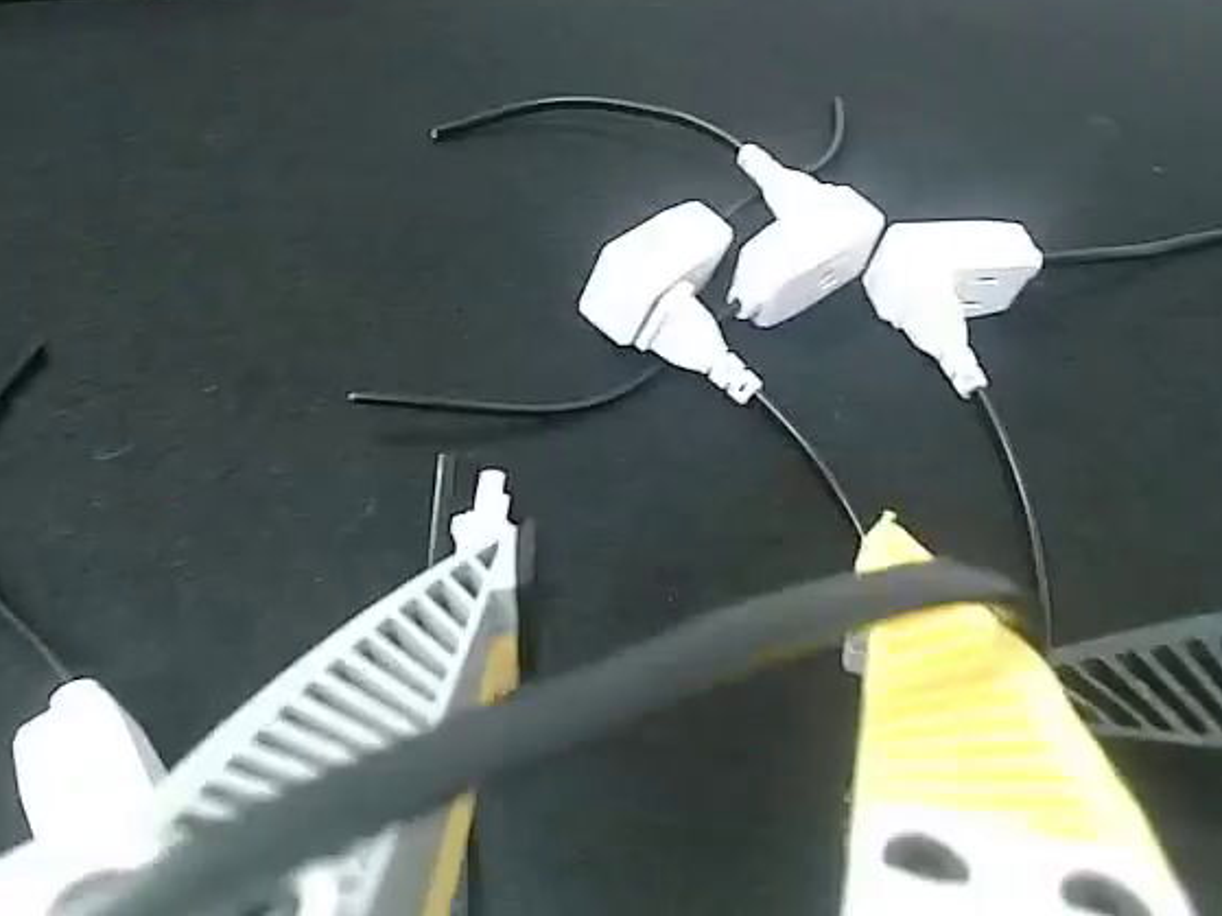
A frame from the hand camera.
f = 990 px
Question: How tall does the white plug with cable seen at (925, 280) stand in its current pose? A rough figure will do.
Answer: 1 inch

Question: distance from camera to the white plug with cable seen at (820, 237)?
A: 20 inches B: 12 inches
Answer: B

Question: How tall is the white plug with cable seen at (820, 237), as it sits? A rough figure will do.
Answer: 1 inch

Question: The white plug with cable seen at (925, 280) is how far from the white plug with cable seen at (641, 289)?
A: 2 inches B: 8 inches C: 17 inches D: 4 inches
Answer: D

